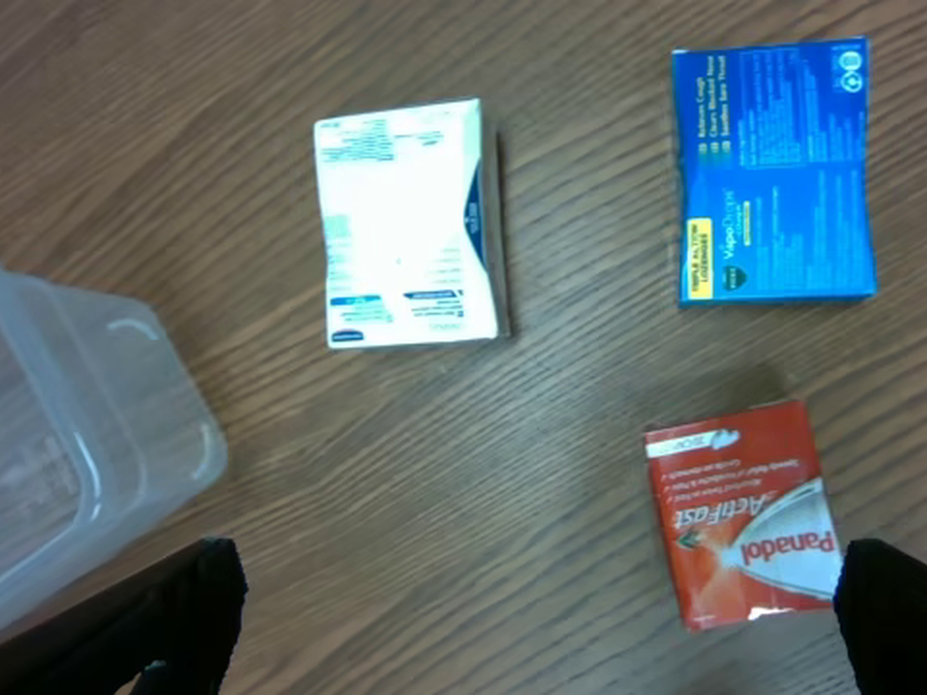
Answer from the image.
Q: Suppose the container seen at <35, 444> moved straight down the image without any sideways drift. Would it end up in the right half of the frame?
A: no
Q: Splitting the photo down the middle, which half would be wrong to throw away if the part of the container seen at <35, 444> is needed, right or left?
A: left
